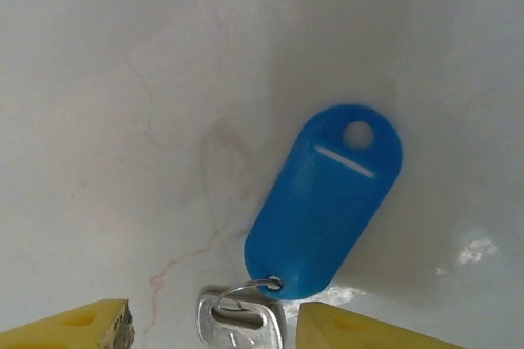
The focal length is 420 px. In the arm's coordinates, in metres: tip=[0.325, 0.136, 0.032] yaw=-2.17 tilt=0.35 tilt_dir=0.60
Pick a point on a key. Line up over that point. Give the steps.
Key: pixel (241, 329)
Spot straight below the gripper: (235, 279)
Error right in the picture: about 0.002 m
Error up in the picture: about -0.016 m
Picture right, in the arm's axes = (cos(yaw), sin(yaw)) = (cos(-2.17), sin(-2.17)) = (-0.564, -0.826)
Picture up, in the arm's axes = (-sin(yaw), cos(yaw)) = (0.826, -0.564)
Move = error right * picture right + error up * picture up = 0.002 * (-0.564, -0.826) + (-0.016) * (0.826, -0.564) = (-0.014, 0.007) m
Target = tip + move = (0.325, 0.136) + (-0.014, 0.007) = (0.311, 0.143) m
Distance to move = sqrt((-0.014)^2 + 0.007^2) = 0.016 m
Already lined up (within 0.02 m)? 0.016 < 0.02, so yes
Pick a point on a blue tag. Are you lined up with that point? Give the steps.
Blue tag: pixel (326, 202)
Spot straight below the gripper: (235, 279)
Error right in the picture: about 0.021 m
Error up in the picture: about 0.026 m
Picture right, in the arm's axes = (cos(yaw), sin(yaw)) = (cos(-2.17), sin(-2.17)) = (-0.564, -0.826)
Picture up, in the arm's axes = (-sin(yaw), cos(yaw)) = (0.826, -0.564)
Move = error right * picture right + error up * picture up = 0.021 * (-0.564, -0.826) + 0.026 * (0.826, -0.564) = (0.010, -0.032) m
Target = tip + move = (0.325, 0.136) + (0.010, -0.032) = (0.335, 0.104) m
Distance to move = sqrt(0.010^2 + (-0.032)^2) = 0.034 m
Lined up (within 0.02 m)? 0.034 >= 0.02, so no
